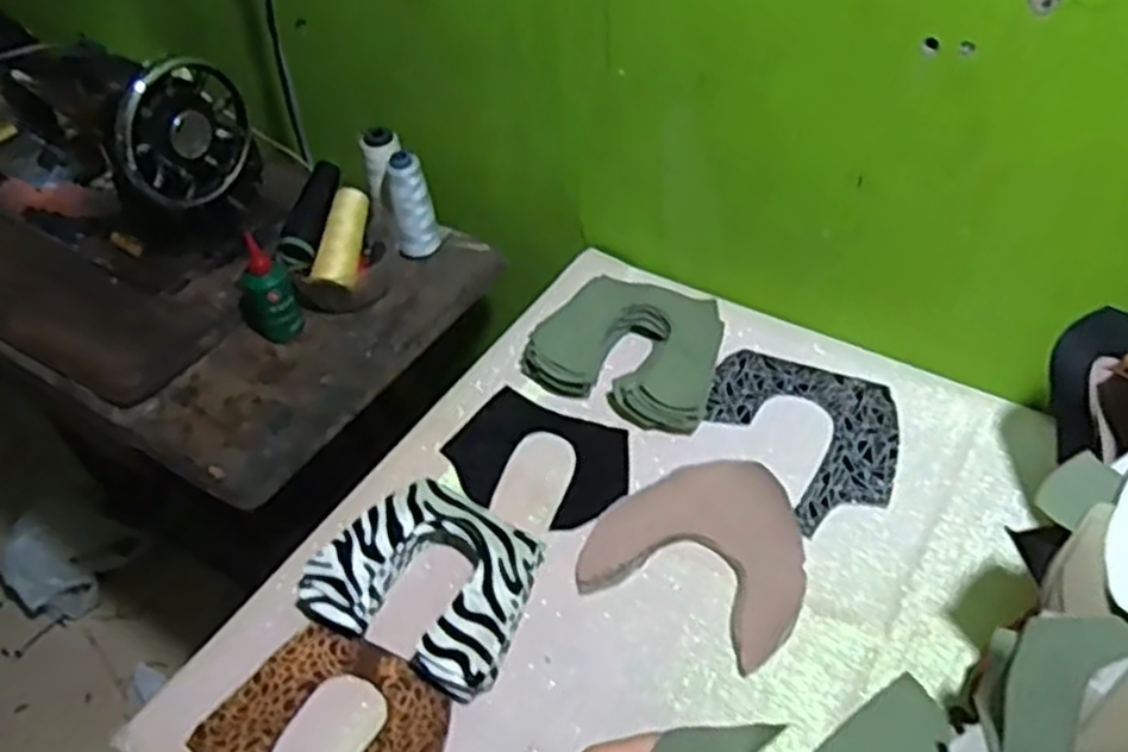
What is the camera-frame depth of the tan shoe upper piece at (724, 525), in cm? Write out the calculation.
Opposite edges: (595, 522), (796, 624)
Actual size across the line of sight ≈ 17.7 cm
Size in pixels = √((796 - 595)² + (624 - 522)²) = 225 px
Focal length ≈ 900 px
Depth = focal length × actual size / size in pixels = 900 × 17.7 / 225 = 70.8 cm
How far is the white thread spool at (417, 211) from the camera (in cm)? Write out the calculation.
Opposite edges: (400, 149), (423, 258)
Actual size across the line of sight ≈ 11.7 cm
Size in pixels = √((423 - 400)² + (258 - 149)²) = 111 px
Depth = focal length × actual size / size in pixels = 900 × 11.7 / 111 = 94.9 cm
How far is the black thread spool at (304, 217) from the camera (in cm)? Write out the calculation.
Opposite edges: (331, 162), (289, 263)
Actual size across the line of sight ≈ 11.1 cm
Size in pixels = √((331 - 289)² + (263 - 162)²) = 109 px
Depth = focal length × actual size / size in pixels = 900 × 11.1 / 109 = 91.7 cm
